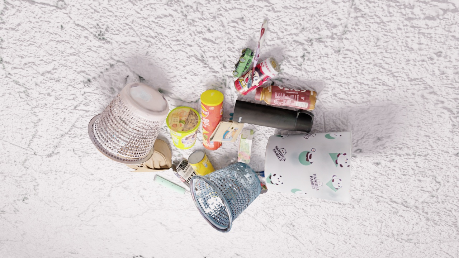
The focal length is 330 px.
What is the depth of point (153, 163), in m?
1.198
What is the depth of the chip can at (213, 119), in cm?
107.6
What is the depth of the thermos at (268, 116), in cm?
101.5
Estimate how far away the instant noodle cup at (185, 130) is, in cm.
110.8
